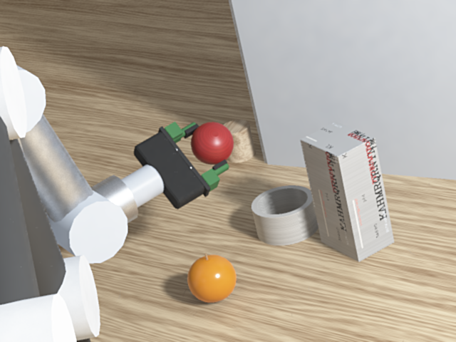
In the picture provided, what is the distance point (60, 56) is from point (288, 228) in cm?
98.5

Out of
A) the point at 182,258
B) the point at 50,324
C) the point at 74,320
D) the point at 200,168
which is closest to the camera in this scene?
the point at 50,324

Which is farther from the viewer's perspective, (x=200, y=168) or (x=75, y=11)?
(x=75, y=11)

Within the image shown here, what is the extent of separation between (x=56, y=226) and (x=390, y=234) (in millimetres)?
475

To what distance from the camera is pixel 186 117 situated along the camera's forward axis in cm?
282.6

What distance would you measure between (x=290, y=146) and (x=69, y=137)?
475 millimetres

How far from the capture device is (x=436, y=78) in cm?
236.3

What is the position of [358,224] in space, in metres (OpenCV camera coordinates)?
(0.183, 0.074, 2.266)

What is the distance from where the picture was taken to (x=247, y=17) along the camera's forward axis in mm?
2479

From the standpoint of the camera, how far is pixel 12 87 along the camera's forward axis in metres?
1.829

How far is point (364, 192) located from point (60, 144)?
427 millimetres

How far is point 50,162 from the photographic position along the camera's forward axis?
2.142 meters

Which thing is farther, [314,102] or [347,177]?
[314,102]

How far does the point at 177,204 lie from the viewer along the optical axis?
2.262 metres

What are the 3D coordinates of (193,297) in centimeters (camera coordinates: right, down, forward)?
(-4.9, 17.9, 229.7)

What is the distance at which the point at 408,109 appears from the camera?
7.925 ft

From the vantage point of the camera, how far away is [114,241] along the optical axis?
7.252ft
